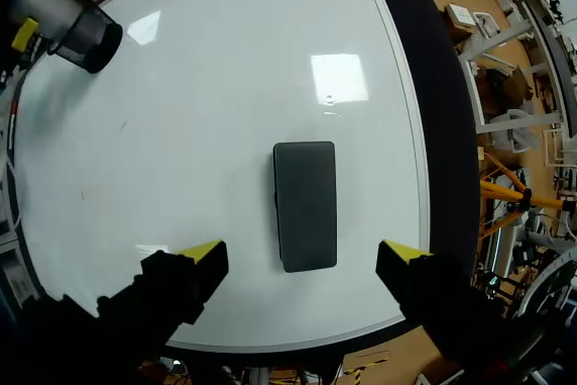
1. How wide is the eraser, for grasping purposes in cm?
approximately 4.6 cm
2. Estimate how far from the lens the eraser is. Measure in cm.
approximately 15.7 cm
